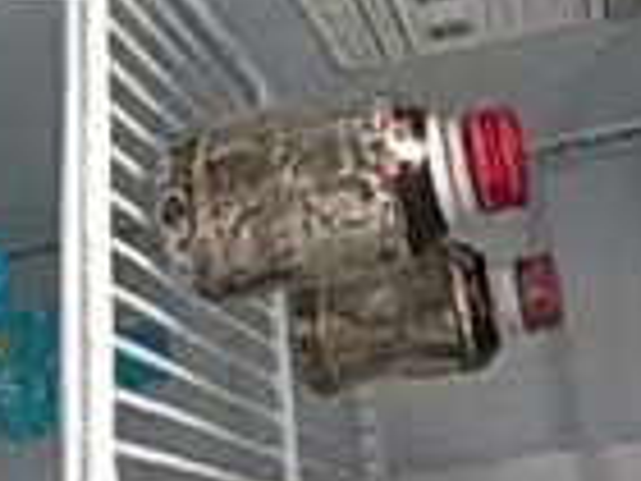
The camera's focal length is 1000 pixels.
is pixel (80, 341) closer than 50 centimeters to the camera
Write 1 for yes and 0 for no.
1

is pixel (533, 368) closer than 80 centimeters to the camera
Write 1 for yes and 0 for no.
1

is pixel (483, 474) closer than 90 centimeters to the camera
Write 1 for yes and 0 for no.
1

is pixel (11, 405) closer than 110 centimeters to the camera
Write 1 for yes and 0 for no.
1

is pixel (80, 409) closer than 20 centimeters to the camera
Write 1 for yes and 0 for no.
0

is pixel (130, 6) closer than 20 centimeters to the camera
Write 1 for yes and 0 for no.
0

